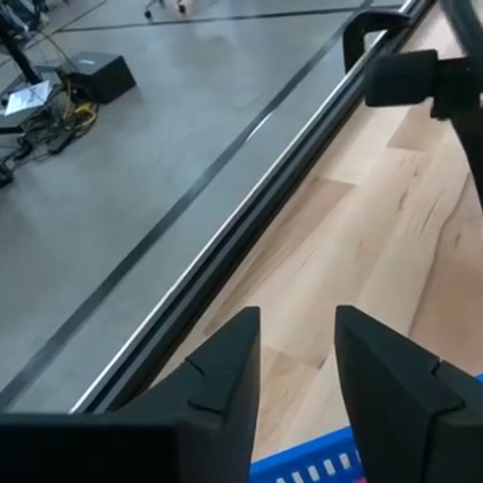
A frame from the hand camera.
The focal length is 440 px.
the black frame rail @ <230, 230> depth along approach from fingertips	0.221 meters
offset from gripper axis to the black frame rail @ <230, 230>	left: 0.035 meters / down: 0.047 meters
